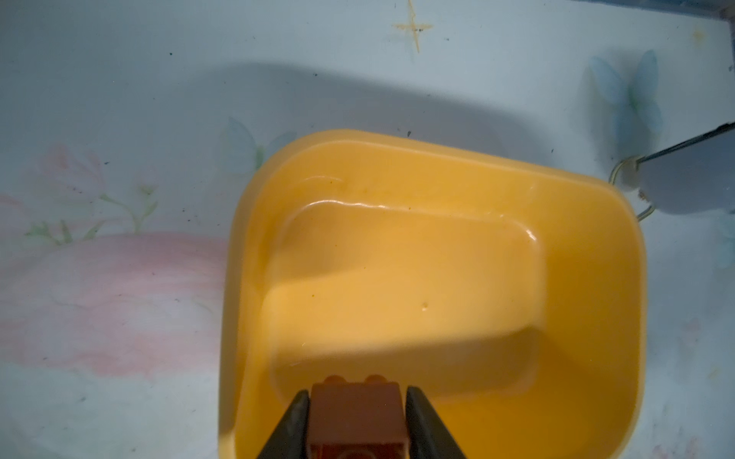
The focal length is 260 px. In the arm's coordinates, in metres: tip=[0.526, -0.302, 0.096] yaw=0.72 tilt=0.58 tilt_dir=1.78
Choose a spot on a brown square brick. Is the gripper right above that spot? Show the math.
Brown square brick: at (357, 421)
Going straight down, the gripper lands at: (359, 391)
Offset right in the picture ≈ -0.005 m
Offset up in the picture ≈ -0.001 m
Picture right, in the arm's axes = (cos(yaw), sin(yaw)) = (cos(0.72), sin(0.72)) = (0.752, 0.659)
Picture up, in the arm's axes = (-sin(yaw), cos(yaw)) = (-0.659, 0.752)
Move = offset right × picture right + offset up × picture up = -0.005 × (0.752, 0.659) + (-0.001) × (-0.659, 0.752) = (-0.003, -0.004) m
Target = tip + move = (0.526, -0.302) + (-0.003, -0.004) = (0.523, -0.306) m
Length of the move = √((-0.003)² + (-0.004)²) = 0.005 m
Lined up (within 0.02 m)? 0.005 < 0.02, so yes
